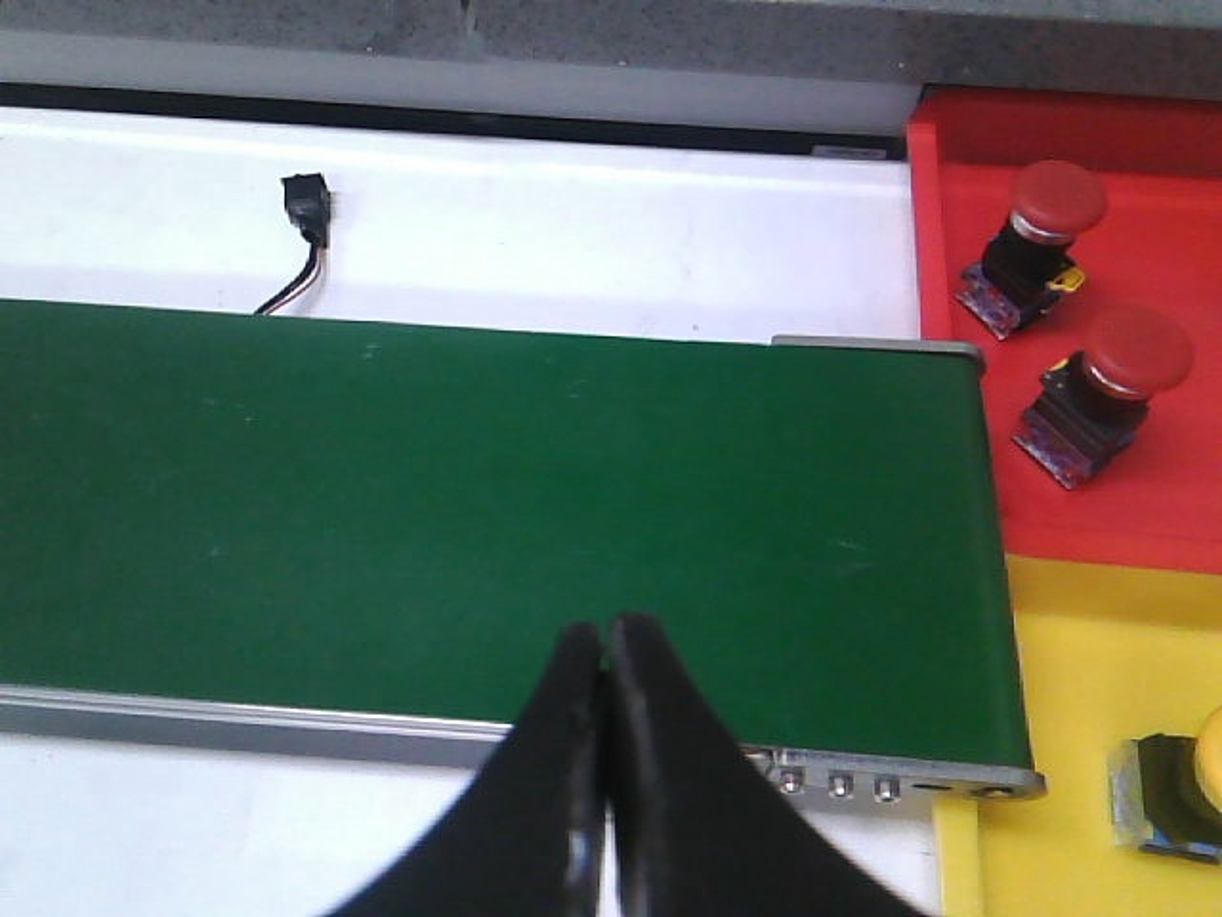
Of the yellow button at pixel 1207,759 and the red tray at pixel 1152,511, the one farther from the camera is the red tray.
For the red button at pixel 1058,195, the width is 36 millimeters.
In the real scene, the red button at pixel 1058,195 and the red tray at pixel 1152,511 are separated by 136 millimeters, point to point.
